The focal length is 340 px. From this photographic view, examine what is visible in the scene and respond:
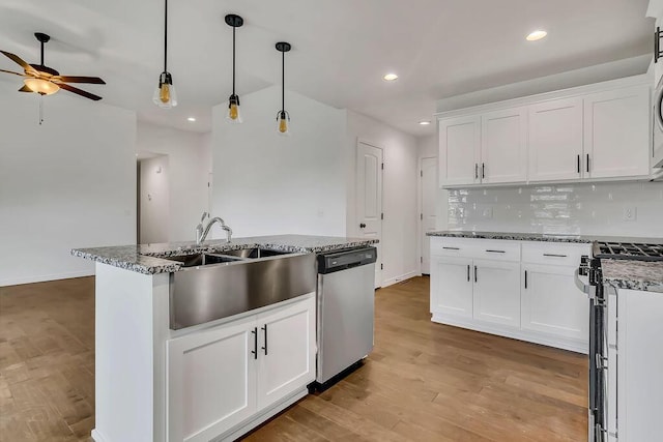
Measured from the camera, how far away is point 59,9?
2.77 m

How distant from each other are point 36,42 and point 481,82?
4680mm

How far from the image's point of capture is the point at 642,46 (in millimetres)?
2879

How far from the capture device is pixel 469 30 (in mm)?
2693

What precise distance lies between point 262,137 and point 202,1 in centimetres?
271

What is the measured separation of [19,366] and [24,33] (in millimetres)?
3072

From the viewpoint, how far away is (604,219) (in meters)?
3.25

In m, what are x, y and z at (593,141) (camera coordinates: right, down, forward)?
(2.36, -0.72, 3.06)

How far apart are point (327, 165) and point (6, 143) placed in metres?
4.66

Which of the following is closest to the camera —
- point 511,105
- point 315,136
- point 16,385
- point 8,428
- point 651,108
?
point 8,428

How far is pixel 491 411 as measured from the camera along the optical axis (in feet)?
6.61

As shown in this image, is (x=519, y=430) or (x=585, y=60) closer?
(x=519, y=430)

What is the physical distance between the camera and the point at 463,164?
3.76m

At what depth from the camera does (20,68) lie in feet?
13.9

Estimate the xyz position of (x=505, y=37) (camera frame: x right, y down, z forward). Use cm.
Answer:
(143, -151, 278)

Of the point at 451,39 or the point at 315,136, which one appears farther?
the point at 315,136

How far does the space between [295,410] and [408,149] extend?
195 inches

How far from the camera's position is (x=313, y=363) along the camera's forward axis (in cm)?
216

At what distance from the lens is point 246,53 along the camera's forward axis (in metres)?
3.26

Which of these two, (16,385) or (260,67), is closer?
(16,385)

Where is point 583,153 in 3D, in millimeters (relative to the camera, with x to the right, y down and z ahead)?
(2313, -617, 3102)

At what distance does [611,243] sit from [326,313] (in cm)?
224

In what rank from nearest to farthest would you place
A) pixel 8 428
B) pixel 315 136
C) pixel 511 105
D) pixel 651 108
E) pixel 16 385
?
1. pixel 8 428
2. pixel 16 385
3. pixel 651 108
4. pixel 511 105
5. pixel 315 136
